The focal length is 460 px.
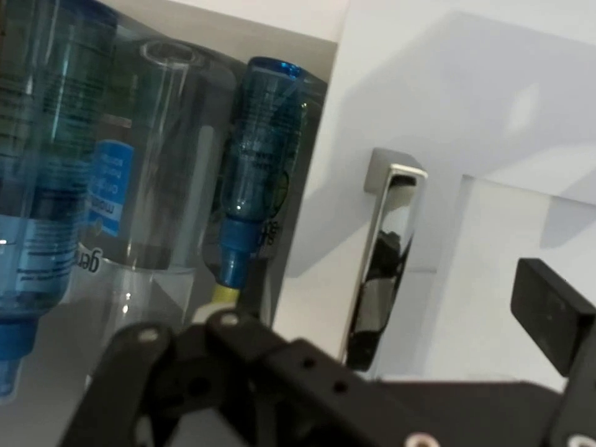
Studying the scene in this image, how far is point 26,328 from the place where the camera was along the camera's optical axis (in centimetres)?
22.5

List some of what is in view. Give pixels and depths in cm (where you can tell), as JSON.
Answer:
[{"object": "larger blue bottle", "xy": [28, 248], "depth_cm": 21.3}, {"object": "clear bottle", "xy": [152, 167]}, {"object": "white cabinet door", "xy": [593, 243], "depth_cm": 17.9}, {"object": "shiny metal handle", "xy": [385, 267], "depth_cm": 14.7}]

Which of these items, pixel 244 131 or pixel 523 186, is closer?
pixel 523 186

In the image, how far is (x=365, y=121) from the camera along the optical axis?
0.555 ft

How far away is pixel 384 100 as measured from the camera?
168mm

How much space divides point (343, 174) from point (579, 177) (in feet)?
0.301

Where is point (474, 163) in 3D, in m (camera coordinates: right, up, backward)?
(0.067, 0.023, -0.172)

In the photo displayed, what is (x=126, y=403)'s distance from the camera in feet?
0.284

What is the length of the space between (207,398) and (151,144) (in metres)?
0.172

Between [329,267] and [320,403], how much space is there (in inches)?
3.75

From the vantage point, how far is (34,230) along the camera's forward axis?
0.702ft

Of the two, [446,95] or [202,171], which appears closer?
[446,95]

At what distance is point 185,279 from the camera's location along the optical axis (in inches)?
10.89

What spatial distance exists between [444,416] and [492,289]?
0.108 meters

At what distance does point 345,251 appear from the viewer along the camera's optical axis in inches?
6.84

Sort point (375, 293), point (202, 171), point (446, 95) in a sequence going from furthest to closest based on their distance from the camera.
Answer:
point (202, 171) → point (446, 95) → point (375, 293)

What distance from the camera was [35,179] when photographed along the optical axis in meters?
0.212

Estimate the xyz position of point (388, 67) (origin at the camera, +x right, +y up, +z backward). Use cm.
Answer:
(3.3, 5.7, -16.7)
